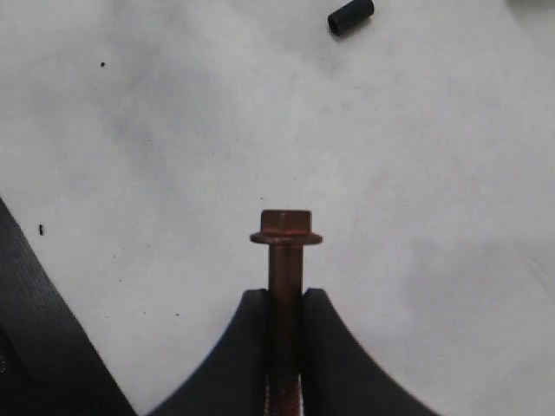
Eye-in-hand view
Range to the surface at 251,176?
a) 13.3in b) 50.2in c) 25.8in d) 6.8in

a

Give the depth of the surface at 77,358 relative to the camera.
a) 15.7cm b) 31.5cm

b

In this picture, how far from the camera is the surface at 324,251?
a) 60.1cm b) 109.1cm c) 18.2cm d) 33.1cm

d

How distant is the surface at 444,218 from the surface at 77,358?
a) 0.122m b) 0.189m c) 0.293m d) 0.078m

c

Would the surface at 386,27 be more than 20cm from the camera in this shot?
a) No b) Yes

b

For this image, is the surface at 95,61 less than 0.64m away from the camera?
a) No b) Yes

b

